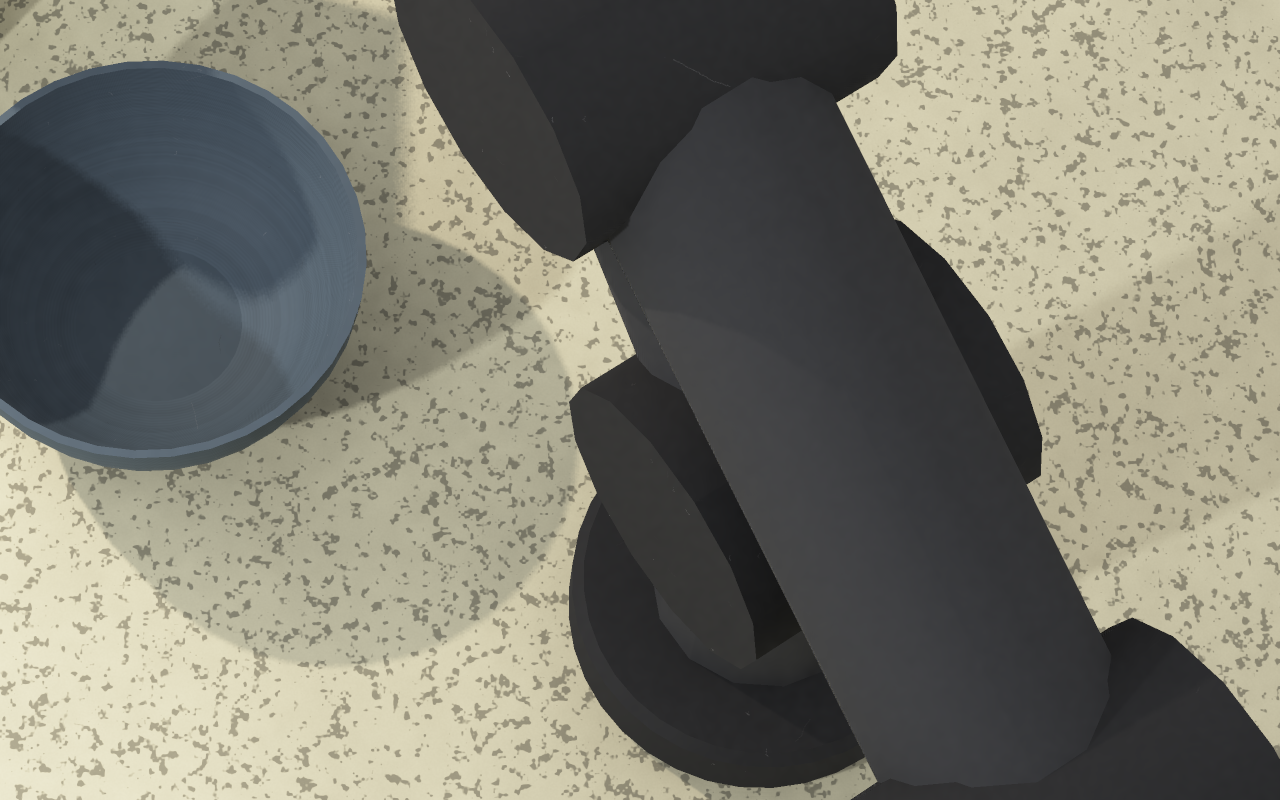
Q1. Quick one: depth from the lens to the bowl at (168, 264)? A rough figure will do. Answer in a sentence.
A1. The bowl at (168, 264) lies at roughly 1.4 m from the camera.

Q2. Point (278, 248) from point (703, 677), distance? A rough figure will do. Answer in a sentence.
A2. The direct distance between point (278, 248) and point (703, 677) works out to 0.2 m.

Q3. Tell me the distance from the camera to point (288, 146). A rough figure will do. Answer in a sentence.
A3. Point (288, 146) appears at a camera distance of 1.4 m.

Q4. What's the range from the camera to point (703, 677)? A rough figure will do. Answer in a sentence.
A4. The z-distance from the camera to point (703, 677) is 1.3 m.

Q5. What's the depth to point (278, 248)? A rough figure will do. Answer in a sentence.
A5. The scene depth at point (278, 248) is 1.4 m.

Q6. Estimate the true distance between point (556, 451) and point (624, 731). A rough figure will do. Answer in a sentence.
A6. Point (624, 731) lies at a distance from point (556, 451) of about 0.1 m.

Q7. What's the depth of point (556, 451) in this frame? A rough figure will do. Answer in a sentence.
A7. Along the camera's viewing axis, point (556, 451) is 1.4 m out.

